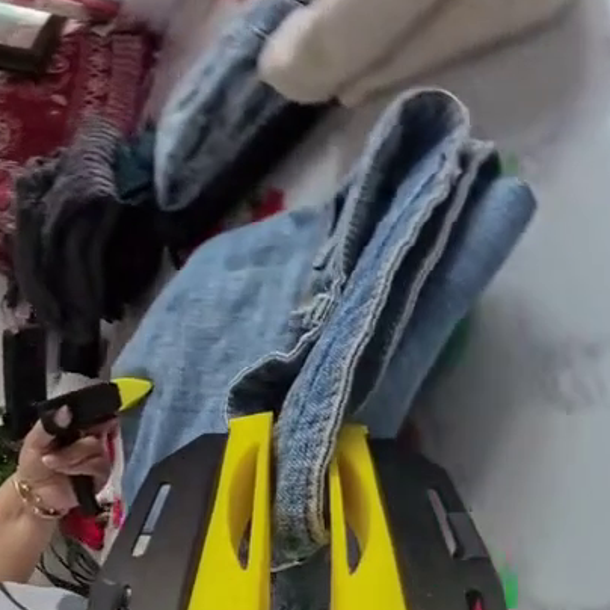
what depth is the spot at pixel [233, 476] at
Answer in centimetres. Around 8.9cm
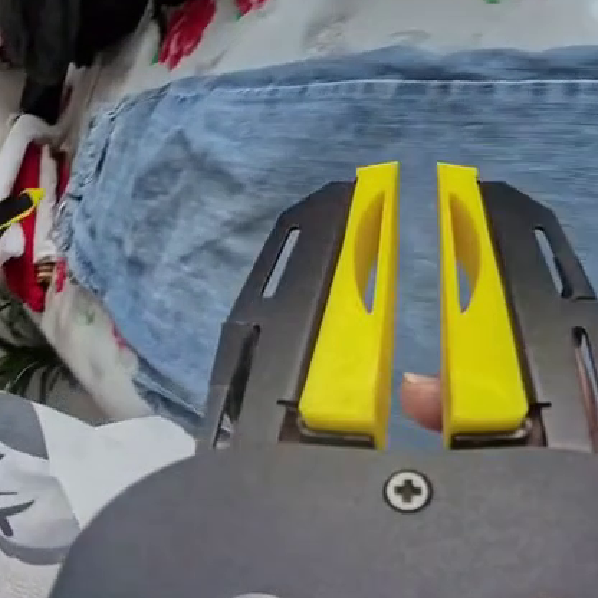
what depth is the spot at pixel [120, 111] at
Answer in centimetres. Around 58.1cm
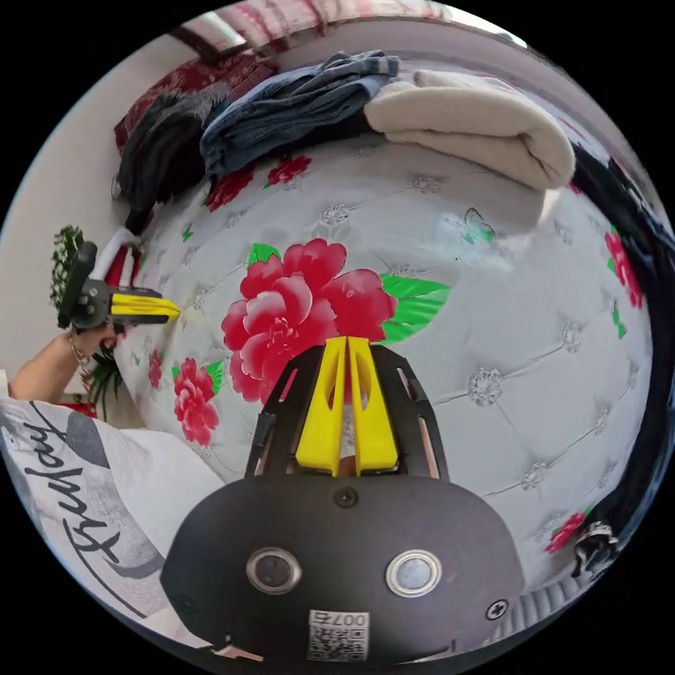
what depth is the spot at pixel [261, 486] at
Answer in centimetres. Around 4.6cm
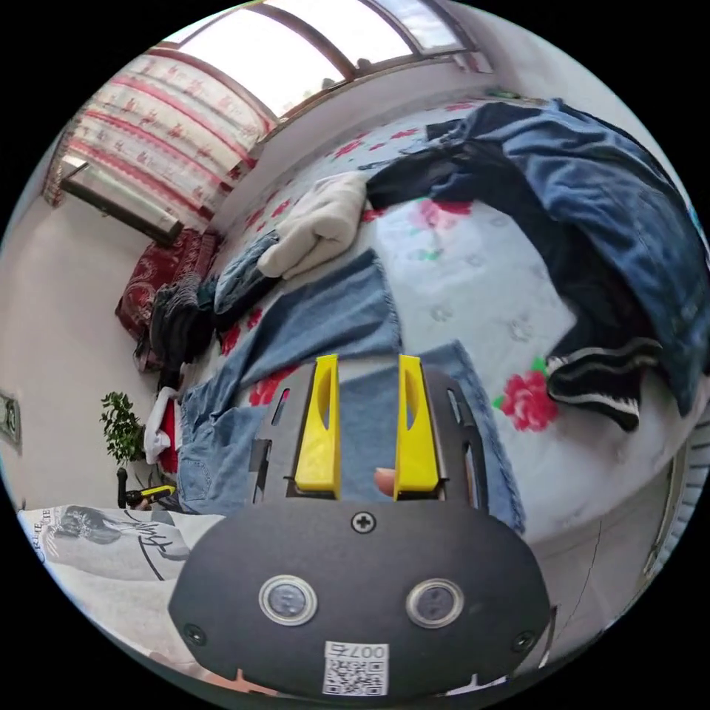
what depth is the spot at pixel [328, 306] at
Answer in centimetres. Around 43.1cm
